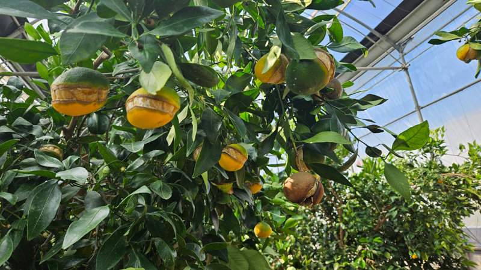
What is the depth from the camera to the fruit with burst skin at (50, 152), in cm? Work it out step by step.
Opposite edges: (38, 148), (63, 158)
Real span across the view ≈ 5.8 cm
Span in pixels = √((63 - 38)² + (158 - 148)²) = 27 px
Focal length ≈ 310 px
Distance from the camera = focal length · real span / span in pixels = 310 · 5.8 / 27 = 66.6 cm
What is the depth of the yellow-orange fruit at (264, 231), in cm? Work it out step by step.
Opposite edges: (253, 230), (272, 230)
Real span across the view ≈ 5.7 cm
Span in pixels = 272 - 253 = 19 px
Distance from the camera = focal length · real span / span in pixels = 310 · 5.7 / 19 = 93.0 cm
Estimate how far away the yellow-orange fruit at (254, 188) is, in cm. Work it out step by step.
Opposite edges: (246, 185), (262, 185)
Real span across the view ≈ 4.0 cm
Span in pixels = 262 - 246 = 16 px
Distance from the camera = focal length · real span / span in pixels = 310 · 4.0 / 16 = 77.5 cm
